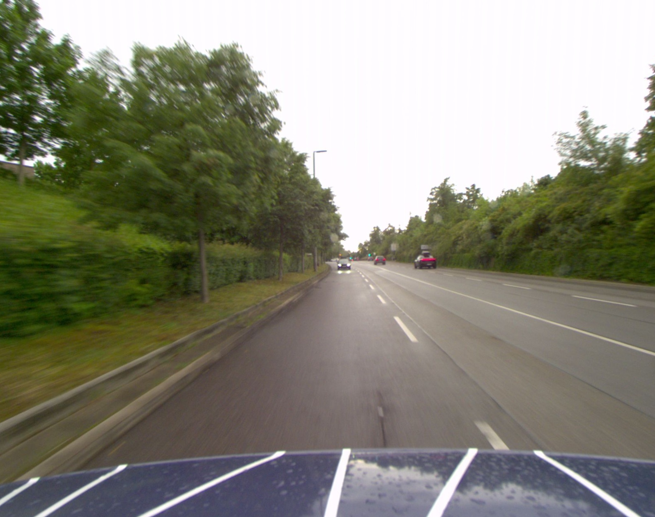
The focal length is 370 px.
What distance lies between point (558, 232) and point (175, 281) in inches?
806

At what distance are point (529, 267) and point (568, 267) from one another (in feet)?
13.3

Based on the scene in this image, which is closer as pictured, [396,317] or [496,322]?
[496,322]

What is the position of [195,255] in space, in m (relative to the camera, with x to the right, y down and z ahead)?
(-3.52, -0.08, 10.37)

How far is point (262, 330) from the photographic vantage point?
880 cm

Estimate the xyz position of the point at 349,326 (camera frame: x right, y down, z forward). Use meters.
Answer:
(0.60, 1.70, 9.31)

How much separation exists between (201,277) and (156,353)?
534cm

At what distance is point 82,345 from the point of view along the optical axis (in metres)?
5.63

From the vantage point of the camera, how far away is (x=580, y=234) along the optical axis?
18270mm

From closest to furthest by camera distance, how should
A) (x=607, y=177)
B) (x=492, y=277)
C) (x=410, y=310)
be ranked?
(x=410, y=310), (x=607, y=177), (x=492, y=277)

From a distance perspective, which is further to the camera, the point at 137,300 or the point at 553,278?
the point at 553,278

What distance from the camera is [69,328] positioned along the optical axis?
226 inches

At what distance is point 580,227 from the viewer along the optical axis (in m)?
18.9

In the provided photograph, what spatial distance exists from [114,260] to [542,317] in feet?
31.9

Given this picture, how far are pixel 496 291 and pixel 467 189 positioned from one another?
116 feet

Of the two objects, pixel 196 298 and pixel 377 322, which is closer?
pixel 377 322

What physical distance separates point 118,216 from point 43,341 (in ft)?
10.9

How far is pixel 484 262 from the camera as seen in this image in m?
31.7

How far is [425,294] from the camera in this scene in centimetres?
1626

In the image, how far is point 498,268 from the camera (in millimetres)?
28163

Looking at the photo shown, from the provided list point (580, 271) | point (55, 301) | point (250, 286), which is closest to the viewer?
point (55, 301)

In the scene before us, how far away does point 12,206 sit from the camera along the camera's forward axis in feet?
45.9

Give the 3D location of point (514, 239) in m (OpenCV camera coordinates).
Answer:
(13.35, -1.34, 25.75)
